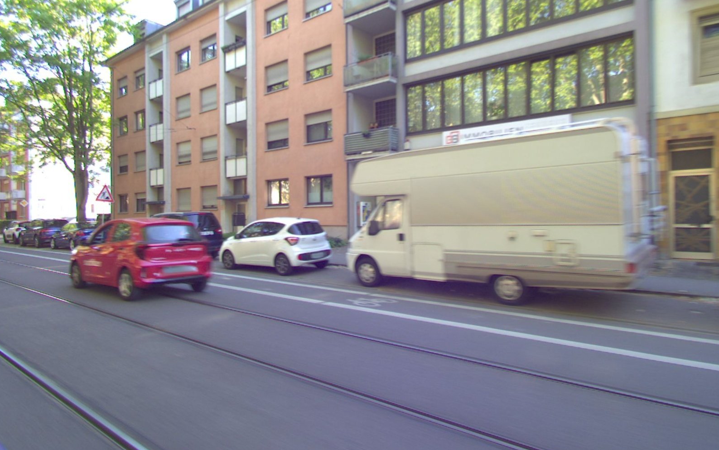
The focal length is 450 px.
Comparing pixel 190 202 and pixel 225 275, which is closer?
pixel 225 275

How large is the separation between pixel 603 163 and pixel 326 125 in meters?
15.0

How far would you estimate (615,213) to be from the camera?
688cm

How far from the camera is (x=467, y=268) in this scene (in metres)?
8.43

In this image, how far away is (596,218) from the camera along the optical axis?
7.04 m

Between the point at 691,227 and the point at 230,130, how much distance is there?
2101 centimetres

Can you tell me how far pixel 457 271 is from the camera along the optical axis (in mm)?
8590

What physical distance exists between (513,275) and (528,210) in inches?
43.5

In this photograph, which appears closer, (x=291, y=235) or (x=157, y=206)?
(x=291, y=235)

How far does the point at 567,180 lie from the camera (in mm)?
7234

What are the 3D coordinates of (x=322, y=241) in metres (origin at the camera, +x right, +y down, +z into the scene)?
(-1.06, 0.43, 12.57)

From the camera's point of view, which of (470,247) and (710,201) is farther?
(710,201)

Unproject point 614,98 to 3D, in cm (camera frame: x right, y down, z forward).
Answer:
(758, -369, 1377)

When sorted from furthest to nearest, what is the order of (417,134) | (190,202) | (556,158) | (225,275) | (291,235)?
(190,202), (417,134), (291,235), (225,275), (556,158)

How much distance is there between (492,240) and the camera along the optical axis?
8.10m

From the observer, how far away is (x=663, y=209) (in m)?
7.47

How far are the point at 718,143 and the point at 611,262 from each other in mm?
8430

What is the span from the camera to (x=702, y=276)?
1079 cm

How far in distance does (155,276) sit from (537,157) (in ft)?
21.4

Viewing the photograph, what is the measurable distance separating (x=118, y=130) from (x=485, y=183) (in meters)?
33.7

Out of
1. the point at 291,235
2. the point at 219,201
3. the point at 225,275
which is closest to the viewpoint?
the point at 225,275

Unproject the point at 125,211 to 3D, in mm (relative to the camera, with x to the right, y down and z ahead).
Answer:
(-17705, -981, 33259)

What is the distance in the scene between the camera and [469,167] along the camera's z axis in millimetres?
8249
